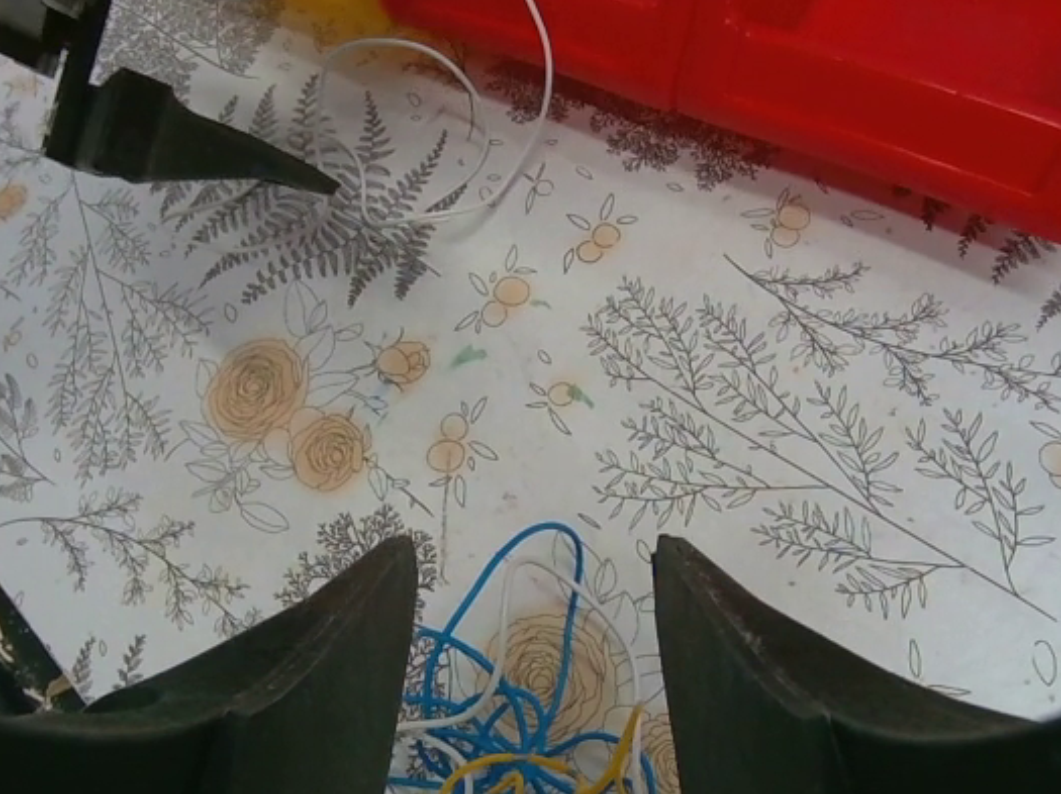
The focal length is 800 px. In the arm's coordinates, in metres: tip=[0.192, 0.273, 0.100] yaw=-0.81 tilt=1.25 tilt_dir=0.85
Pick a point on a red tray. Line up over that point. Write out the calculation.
Red tray: pixel (1053, 114)
Going straight down, the gripper lands at: (611, 625)
Offset right in the image ≈ 0.122 m
Offset up in the image ≈ 0.114 m
Image right, in the arm's axes = (cos(yaw), sin(yaw)) = (cos(-0.81), sin(-0.81)) = (0.689, -0.724)
Image up, in the arm's axes = (-sin(yaw), cos(yaw)) = (0.724, 0.689)
Move = offset right × image right + offset up × image up = 0.122 × (0.689, -0.724) + 0.114 × (0.724, 0.689) = (0.167, -0.010) m
Goal = tip + move = (0.192, 0.273) + (0.167, -0.010) = (0.359, 0.263) m
Length of the move = √(0.167² + (-0.010)²) = 0.167 m
Lined up to begin with (within 0.02 m)? 0.167 ≥ 0.02, so no
